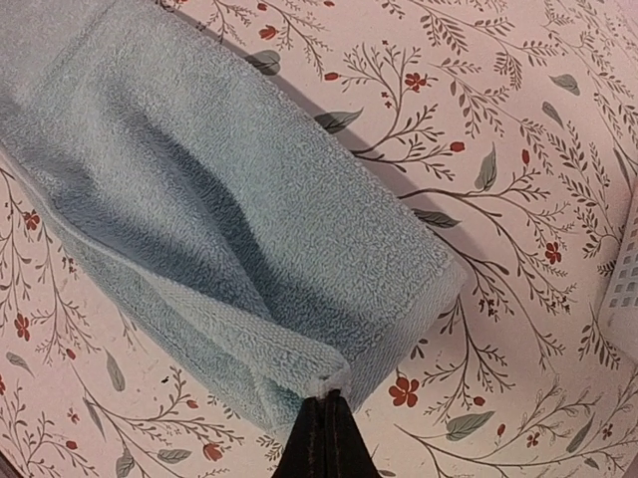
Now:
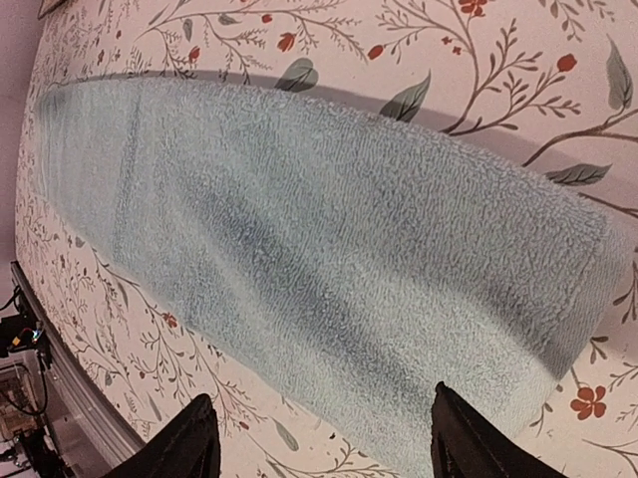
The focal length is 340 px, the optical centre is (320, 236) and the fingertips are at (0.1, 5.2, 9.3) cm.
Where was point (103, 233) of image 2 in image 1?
[3, 110]
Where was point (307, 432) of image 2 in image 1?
[139, 372]
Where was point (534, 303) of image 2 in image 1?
[378, 299]
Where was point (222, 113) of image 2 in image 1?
[191, 54]
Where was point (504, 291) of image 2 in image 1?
[352, 282]
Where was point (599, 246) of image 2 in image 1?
[440, 270]
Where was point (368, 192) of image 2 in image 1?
[272, 161]
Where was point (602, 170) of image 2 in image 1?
[453, 222]
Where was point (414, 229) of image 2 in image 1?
[292, 203]
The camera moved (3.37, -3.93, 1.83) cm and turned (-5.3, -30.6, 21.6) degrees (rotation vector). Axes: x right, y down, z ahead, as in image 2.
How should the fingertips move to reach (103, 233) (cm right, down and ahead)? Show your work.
In image 1: (3, 110)
Lens distortion: too large to triangulate
Depth ~ 26.1 cm
Right of the camera ~ -19.4 cm
Down from the camera ~ -0.3 cm
Offset = (right, down, depth) - fingertips = (-19.4, -0.3, 26.1) - (0.1, 5.2, 9.3) = (-19.5, -5.5, 16.8) cm
If I closed now, would that point be between the fingertips? no
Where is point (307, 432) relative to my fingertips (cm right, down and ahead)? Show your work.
In image 1: (139, 372)
Lens distortion: noticeable, but triangulation still works here
Corrected for the turn = (139, 372) rotated by (5.3, 30.6, -21.6) degrees = (382, 345)
Disparity in y = 345 - 432 = -87 px
Pixels from centre = 345 - 236 = 109 px
Depth = (focal length * move down - pixels from centre * move ahead) / disparity = (340 * (-3.93) - 109 * 1.83) / (-87) = (-1336.2 - 199.47) / (-87) = -1535.67 / (-87) = 17.7 cm
Right of the camera ~ -0.8 cm
Down from the camera ~ 11.5 cm
Offset = (right, down, depth) - fingertips = (-0.8, 11.5, 17.7) - (0.1, 5.2, 9.3) = (-0.9, 6.3, 8.4) cm
If I closed now, would that point be between the fingertips? no
